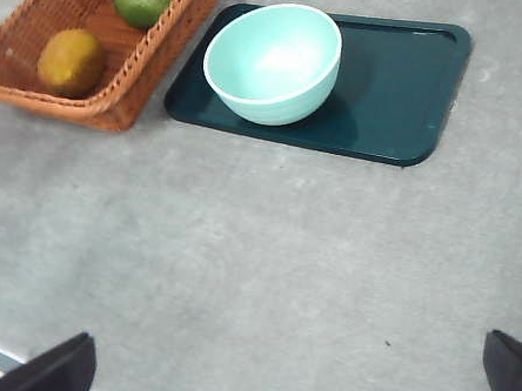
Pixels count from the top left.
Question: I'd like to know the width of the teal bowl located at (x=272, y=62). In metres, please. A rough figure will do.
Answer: 0.12 metres

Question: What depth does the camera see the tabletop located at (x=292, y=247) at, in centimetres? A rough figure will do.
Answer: 42 centimetres

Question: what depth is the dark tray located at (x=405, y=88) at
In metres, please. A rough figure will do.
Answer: 0.47 metres

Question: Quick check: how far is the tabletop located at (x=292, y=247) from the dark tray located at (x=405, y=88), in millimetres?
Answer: 182 millimetres

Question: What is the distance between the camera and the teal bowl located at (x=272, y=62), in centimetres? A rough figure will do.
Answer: 50 centimetres

